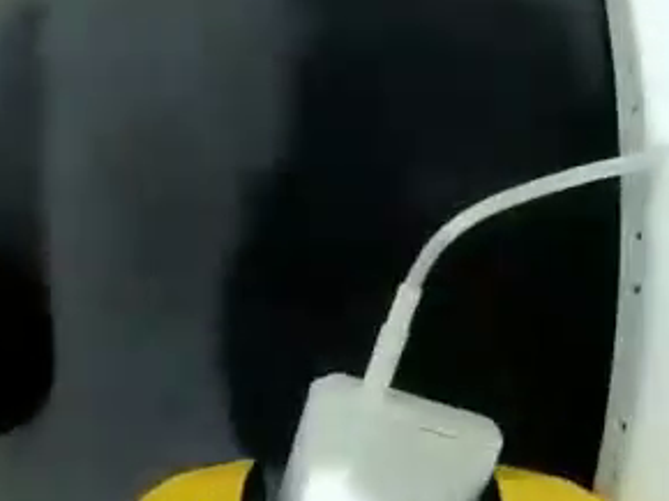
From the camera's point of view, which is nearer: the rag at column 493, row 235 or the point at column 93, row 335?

No rag in view.

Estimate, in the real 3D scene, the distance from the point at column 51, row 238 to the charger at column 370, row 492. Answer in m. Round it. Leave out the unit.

0.14

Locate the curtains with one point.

Not in the image.

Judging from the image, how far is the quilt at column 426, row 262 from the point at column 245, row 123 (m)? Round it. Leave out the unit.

No quilt in this image.

